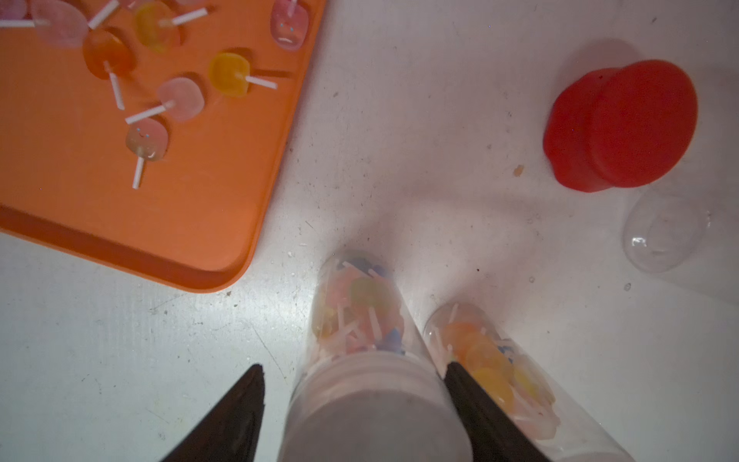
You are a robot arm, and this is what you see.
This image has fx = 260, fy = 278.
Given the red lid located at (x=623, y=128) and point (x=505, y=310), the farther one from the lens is point (x=505, y=310).
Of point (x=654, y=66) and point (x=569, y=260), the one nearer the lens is point (x=654, y=66).
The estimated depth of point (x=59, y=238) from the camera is 6.6 inches.
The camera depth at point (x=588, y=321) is 8.2 inches.
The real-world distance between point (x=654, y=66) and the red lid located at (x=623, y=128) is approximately 1.3 inches.
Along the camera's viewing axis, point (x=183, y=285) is 6.8 inches out.
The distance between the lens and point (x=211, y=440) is 2.5 inches.
